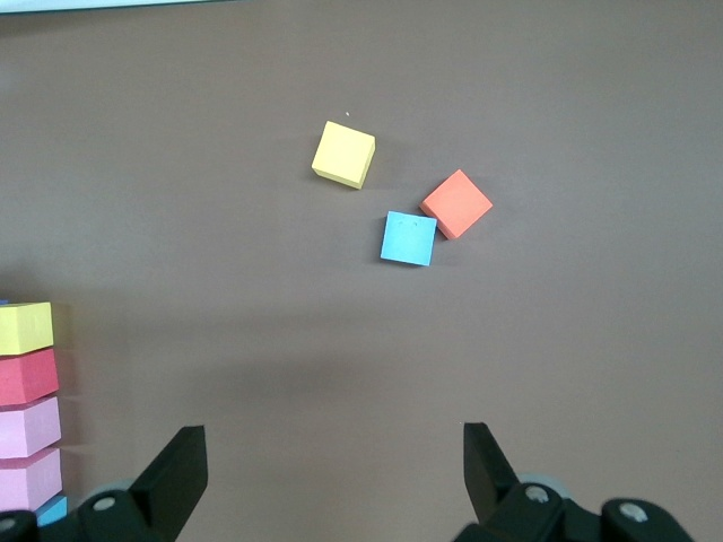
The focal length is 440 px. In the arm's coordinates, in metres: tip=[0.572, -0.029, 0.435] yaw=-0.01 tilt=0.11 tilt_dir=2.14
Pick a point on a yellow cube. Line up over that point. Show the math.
Yellow cube: at (345, 151)
Where the gripper would land: (372, 307)
Error right in the image ≈ -0.030 m
Error up in the image ≈ 0.198 m
Image right, in the arm's axes = (cos(yaw), sin(yaw)) = (cos(-0.01), sin(-0.01)) = (1.000, -0.010)
Image up, in the arm's axes = (-sin(yaw), cos(yaw)) = (0.010, 1.000)
Move = error right · image right + error up · image up = -0.030 · (1.000, -0.010) + 0.198 · (0.010, 1.000) = (-0.028, 0.198) m
Target = tip + move = (0.572, -0.029) + (-0.028, 0.198) = (0.544, 0.169) m
Distance to move = √((-0.028)² + 0.198²) = 0.200 m
Already lined up (within 0.02 m)? 0.200 ≥ 0.02, so no
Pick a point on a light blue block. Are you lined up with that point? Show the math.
Light blue block: at (408, 243)
Where the gripper would land: (372, 307)
Error right in the image ≈ 0.047 m
Error up in the image ≈ 0.085 m
Image right, in the arm's axes = (cos(yaw), sin(yaw)) = (cos(-0.01), sin(-0.01)) = (1.000, -0.010)
Image up, in the arm's axes = (-sin(yaw), cos(yaw)) = (0.010, 1.000)
Move = error right · image right + error up · image up = 0.047 · (1.000, -0.010) + 0.085 · (0.010, 1.000) = (0.048, 0.085) m
Target = tip + move = (0.572, -0.029) + (0.048, 0.085) = (0.620, 0.056) m
Distance to move = √(0.048² + 0.085²) = 0.098 m
Lined up (within 0.02 m)? 0.098 ≥ 0.02, so no
